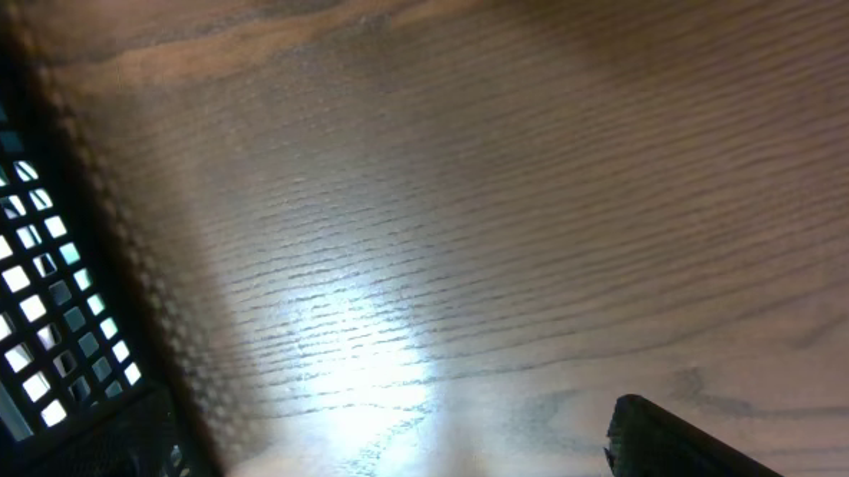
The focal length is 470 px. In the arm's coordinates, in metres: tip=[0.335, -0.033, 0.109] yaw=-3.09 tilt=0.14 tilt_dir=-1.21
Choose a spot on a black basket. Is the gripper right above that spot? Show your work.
Black basket: at (62, 436)
Where the gripper would land: (400, 253)
Gap right in the picture ≈ -0.051 m
Gap up in the picture ≈ 0.011 m (measured parallel to the ground, though from here the point appears below the landing spot)
Picture right, in the arm's axes = (cos(yaw), sin(yaw)) = (cos(-3.09), sin(-3.09)) = (-0.999, -0.052)
Picture up, in the arm's axes = (-sin(yaw), cos(yaw)) = (0.052, -0.999)
Move = gap right × picture right + gap up × picture up = -0.051 × (-0.999, -0.052) + 0.011 × (0.052, -0.999) = (0.052, -0.008) m
Target = tip + move = (0.335, -0.033) + (0.052, -0.008) = (0.387, -0.041) m
Length of the move = √(0.052² + (-0.008)²) = 0.053 m
Lined up (within 0.02 m)? 0.053 ≥ 0.02, so no
